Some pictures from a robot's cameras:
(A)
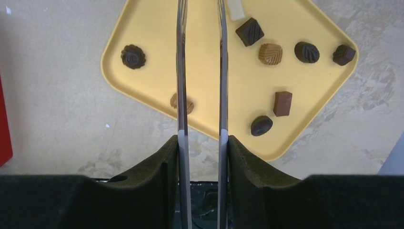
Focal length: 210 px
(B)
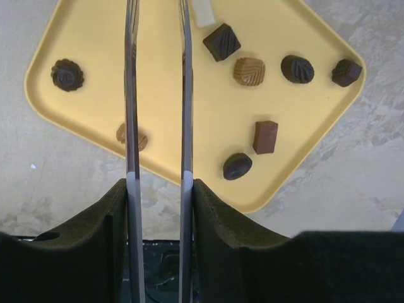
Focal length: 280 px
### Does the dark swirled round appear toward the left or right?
Left.

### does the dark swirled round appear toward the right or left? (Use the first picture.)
Left.

